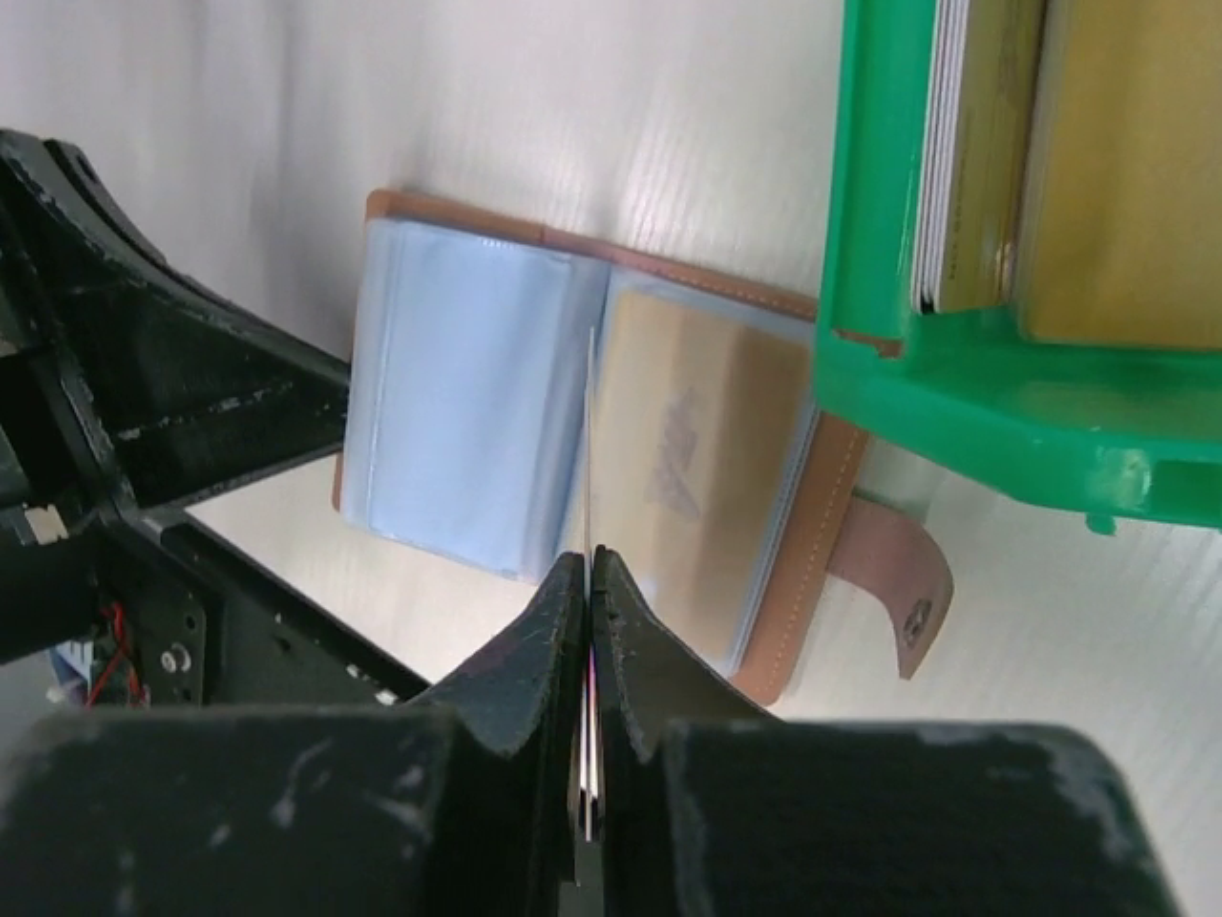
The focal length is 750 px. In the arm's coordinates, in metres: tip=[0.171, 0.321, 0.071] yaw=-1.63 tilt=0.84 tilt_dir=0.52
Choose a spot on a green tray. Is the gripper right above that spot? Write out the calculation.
Green tray: pixel (1096, 430)
Spot straight below the gripper: (696, 512)
Error right in the image ~ 0.081 m
Error up in the image ~ 0.036 m
Image right, in the arm's axes = (cos(yaw), sin(yaw)) = (cos(-1.63), sin(-1.63)) = (-0.059, -0.998)
Image up, in the arm's axes = (-sin(yaw), cos(yaw)) = (0.998, -0.059)
Move = error right * image right + error up * image up = 0.081 * (-0.059, -0.998) + 0.036 * (0.998, -0.059) = (0.031, -0.083) m
Goal = tip + move = (0.171, 0.321) + (0.031, -0.083) = (0.202, 0.238) m
Distance to move = sqrt(0.031**2 + (-0.083)**2) = 0.089 m
Lined up (within 0.02 m)? 0.089 >= 0.02, so no
